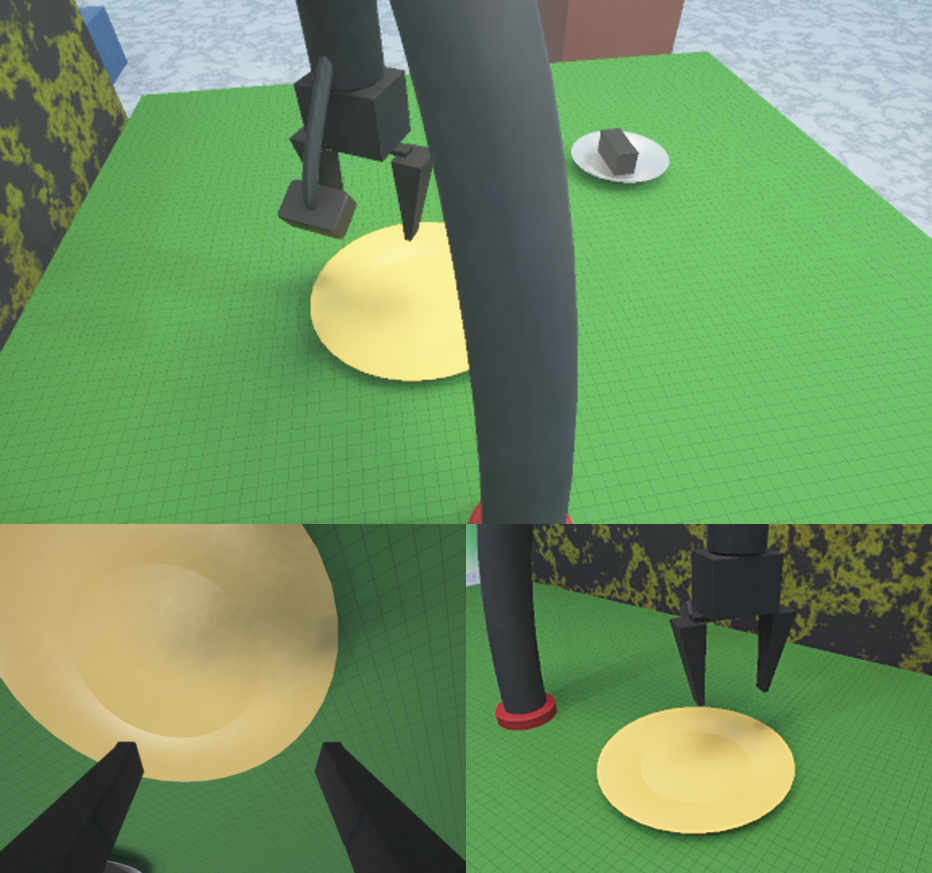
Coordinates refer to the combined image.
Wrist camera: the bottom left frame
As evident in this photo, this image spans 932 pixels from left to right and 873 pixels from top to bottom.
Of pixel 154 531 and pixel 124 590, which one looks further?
pixel 124 590

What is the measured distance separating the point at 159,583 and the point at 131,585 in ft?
0.060

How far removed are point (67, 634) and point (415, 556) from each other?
24.2 centimetres

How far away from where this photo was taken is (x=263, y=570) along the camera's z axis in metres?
0.136

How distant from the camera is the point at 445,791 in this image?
272mm

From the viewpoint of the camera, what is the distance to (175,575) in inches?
5.64

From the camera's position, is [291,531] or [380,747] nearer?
[291,531]

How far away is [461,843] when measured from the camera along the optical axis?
13.52 inches

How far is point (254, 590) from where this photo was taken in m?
0.144

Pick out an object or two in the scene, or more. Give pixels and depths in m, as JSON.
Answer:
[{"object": "plate", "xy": [168, 639], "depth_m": 0.166}]

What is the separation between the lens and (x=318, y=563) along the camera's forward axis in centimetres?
13.1

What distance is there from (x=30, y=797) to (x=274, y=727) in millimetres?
317

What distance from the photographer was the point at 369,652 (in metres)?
0.176

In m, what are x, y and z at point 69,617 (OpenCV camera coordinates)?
(-0.115, -0.057, 0.156)

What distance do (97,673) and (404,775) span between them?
1.094 ft

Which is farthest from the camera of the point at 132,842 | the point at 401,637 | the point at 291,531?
the point at 132,842

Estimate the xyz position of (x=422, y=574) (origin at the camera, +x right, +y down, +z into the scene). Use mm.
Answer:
(125, -82, 146)

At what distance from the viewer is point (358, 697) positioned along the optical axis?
0.198 metres
